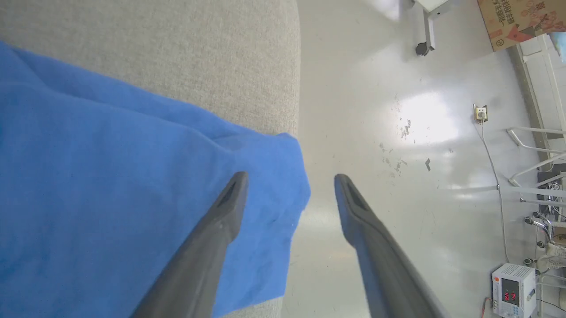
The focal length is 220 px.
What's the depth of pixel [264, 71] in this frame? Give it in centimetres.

Roughly 19.8 centimetres.

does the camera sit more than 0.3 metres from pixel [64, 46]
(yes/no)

No.

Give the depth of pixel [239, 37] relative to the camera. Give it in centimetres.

Roughly 18.8 centimetres.

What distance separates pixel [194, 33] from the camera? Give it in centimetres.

Roughly 16.4 centimetres.

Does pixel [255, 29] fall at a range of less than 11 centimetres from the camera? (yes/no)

No.

